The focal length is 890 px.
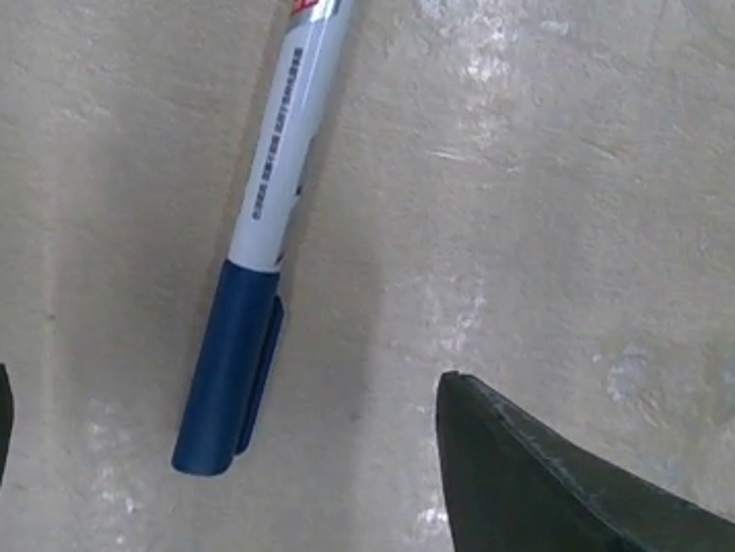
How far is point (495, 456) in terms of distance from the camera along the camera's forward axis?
0.116m

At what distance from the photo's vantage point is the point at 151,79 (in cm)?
15.7

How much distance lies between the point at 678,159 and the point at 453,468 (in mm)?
81

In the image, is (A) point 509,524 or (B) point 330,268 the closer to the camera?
(A) point 509,524

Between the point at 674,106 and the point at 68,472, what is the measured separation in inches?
5.47

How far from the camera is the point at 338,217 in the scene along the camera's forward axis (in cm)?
17.0

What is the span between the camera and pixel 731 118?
0.180m

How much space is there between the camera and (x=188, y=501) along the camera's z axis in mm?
179

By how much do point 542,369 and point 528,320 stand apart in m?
0.011

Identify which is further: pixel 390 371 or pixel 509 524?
pixel 390 371

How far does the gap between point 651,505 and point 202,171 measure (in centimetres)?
9.9

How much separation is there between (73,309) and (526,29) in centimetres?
10.0

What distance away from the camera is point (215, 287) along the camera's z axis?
0.169m

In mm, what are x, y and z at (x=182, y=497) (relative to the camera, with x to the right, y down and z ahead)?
(-38, 45, 178)

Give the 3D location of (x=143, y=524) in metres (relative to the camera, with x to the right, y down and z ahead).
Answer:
(-0.046, 0.051, 0.178)

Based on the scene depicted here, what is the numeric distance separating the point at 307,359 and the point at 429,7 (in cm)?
7.1

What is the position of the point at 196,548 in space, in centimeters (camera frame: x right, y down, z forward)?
(-3.6, 5.6, 18.2)

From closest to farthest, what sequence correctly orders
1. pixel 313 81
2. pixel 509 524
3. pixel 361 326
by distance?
1. pixel 509 524
2. pixel 313 81
3. pixel 361 326

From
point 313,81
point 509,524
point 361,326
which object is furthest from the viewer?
point 361,326

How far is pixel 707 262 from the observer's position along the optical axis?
0.187 m

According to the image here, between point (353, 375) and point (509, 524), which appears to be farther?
point (353, 375)

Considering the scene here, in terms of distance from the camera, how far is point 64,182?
158 millimetres

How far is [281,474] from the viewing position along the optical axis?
0.181 meters
